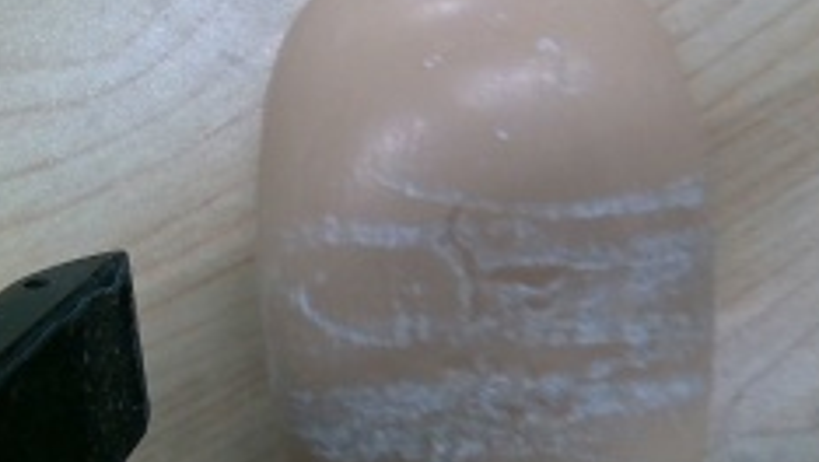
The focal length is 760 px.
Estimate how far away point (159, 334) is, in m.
0.12
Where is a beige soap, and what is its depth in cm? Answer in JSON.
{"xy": [484, 232], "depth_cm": 8.5}
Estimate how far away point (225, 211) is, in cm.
11.2
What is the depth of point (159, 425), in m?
0.12
